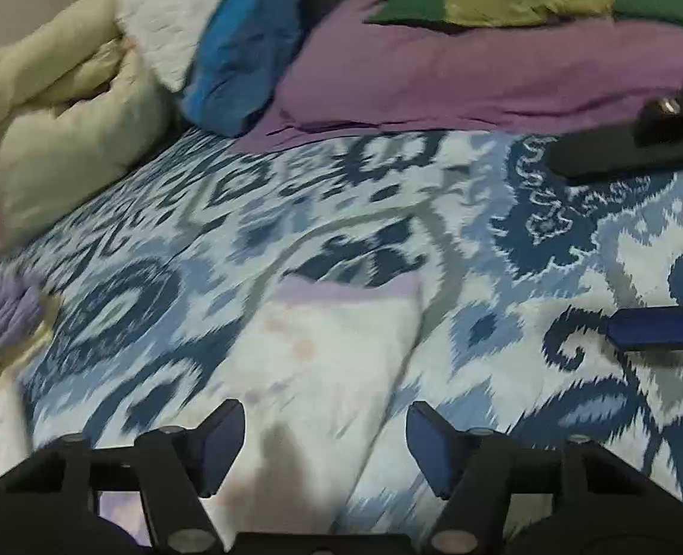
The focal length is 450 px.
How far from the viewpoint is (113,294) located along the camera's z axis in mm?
379

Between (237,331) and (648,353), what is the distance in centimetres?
22.9

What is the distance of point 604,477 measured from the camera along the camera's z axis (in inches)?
2.79

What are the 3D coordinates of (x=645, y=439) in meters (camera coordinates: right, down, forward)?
(0.120, 0.060, 0.136)

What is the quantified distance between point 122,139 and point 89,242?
0.26 metres

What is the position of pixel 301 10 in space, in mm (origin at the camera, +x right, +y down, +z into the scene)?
(-52, -373, 541)

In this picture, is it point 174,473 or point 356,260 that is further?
point 356,260

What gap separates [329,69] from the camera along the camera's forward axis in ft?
1.61

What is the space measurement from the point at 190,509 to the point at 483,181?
1.009 feet

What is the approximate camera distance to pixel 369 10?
53.1 cm

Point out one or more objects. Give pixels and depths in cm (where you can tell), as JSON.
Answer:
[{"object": "purple sheet", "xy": [471, 72], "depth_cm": 40.5}, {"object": "lilac band", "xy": [347, 291]}, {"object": "blue patterned bedspread", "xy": [440, 221], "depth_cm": 29.3}, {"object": "cream puffy jacket", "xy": [64, 120], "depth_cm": 60.0}]

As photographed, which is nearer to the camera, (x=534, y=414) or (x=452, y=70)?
(x=534, y=414)

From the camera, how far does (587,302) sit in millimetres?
198

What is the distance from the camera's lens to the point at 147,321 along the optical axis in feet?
1.05

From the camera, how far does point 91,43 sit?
623mm

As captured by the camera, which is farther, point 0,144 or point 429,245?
point 0,144

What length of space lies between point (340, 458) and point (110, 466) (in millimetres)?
108

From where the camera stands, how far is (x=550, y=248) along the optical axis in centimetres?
23.7
